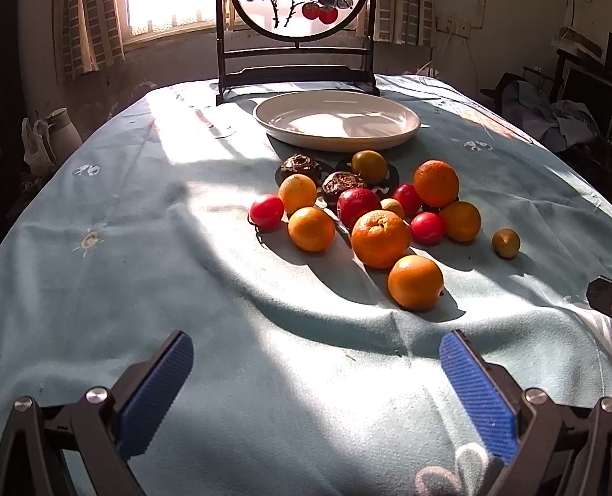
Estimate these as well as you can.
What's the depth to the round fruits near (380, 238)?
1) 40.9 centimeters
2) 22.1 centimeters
2
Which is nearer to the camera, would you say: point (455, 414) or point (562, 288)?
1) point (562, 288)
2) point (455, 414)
2
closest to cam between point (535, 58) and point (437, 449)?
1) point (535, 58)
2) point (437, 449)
2
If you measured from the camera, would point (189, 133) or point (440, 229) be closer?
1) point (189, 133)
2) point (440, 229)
2
